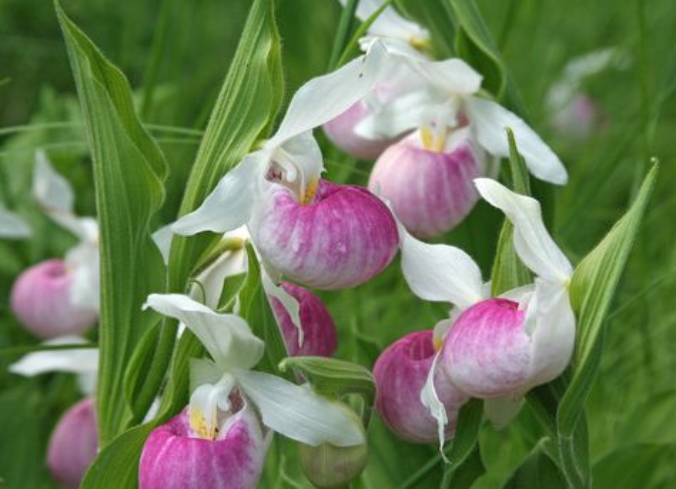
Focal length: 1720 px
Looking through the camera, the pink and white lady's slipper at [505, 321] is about 50cm away.
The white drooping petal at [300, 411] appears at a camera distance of 52cm.
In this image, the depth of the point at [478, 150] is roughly 66cm.
